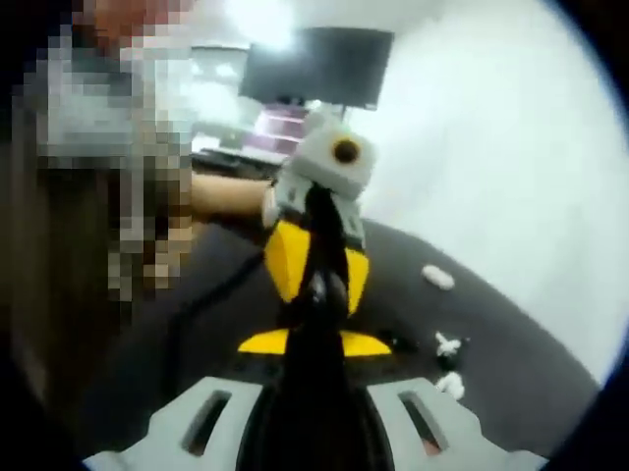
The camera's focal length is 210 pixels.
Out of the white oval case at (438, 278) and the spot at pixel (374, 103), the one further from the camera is the spot at pixel (374, 103).
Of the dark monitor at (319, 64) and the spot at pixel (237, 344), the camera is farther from the dark monitor at (319, 64).
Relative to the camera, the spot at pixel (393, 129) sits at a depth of 106.4 cm.
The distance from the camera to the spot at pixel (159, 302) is 10.5 cm.
